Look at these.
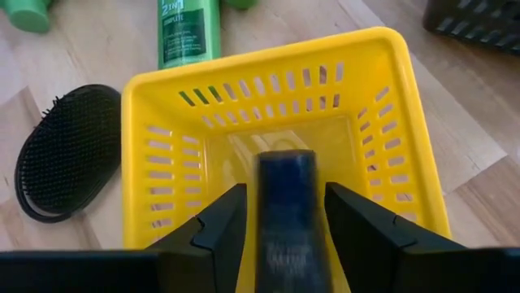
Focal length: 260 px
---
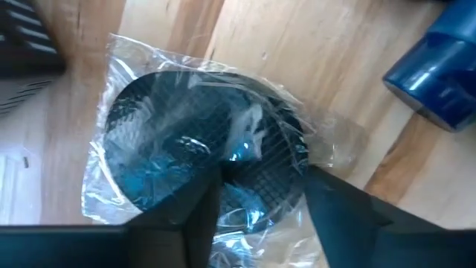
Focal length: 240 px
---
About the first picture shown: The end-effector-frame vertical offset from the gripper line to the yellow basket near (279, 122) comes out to 1.6 centimeters up.
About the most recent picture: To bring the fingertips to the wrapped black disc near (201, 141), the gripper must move 2.5 centimeters left, 2.1 centimeters up and 0.7 centimeters back.
